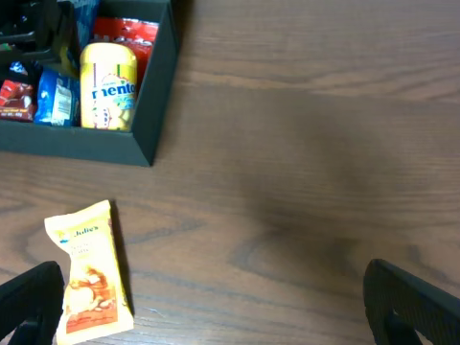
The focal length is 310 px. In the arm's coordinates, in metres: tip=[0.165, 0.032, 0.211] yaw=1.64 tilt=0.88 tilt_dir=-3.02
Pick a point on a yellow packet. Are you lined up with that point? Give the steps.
Yellow packet: pixel (95, 316)
Where the gripper would land if lowered straight down: (225, 309)
Gap right in the picture: about -0.117 m
Gap up in the picture: about -0.008 m
Picture right, in the arm's axes = (cos(yaw), sin(yaw)) = (cos(1.64), sin(1.64)) = (-0.069, 0.998)
Picture up, in the arm's axes = (-sin(yaw), cos(yaw)) = (-0.998, -0.069)
Move = gap right * picture right + gap up * picture up = -0.117 * (-0.069, 0.998) + (-0.008) * (-0.998, -0.069) = (0.016, -0.116) m
New position = tip + move = (0.165, 0.032) + (0.016, -0.116) = (0.181, -0.084) m
Length of the move = sqrt(0.016^2 + (-0.116)^2) = 0.117 m
Lined up (within 0.02 m)? 0.117 >= 0.02, so no
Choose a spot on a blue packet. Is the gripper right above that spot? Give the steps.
Blue packet: pixel (57, 113)
Where the gripper would land if lowered straight down: (225, 309)
Gap right in the picture: about -0.169 m
Gap up in the picture: about 0.181 m
Picture right, in the arm's axes = (cos(yaw), sin(yaw)) = (cos(1.64), sin(1.64)) = (-0.069, 0.998)
Picture up, in the arm's axes = (-sin(yaw), cos(yaw)) = (-0.998, -0.069)
Move = gap right * picture right + gap up * picture up = -0.169 * (-0.069, 0.998) + 0.181 * (-0.998, -0.069) = (-0.169, -0.181) m
New position = tip + move = (0.165, 0.032) + (-0.169, -0.181) = (-0.004, -0.149) m
Length of the move = sqrt((-0.169)^2 + (-0.181)^2) = 0.248 m
Lined up (within 0.02 m)? 0.248 >= 0.02, so no
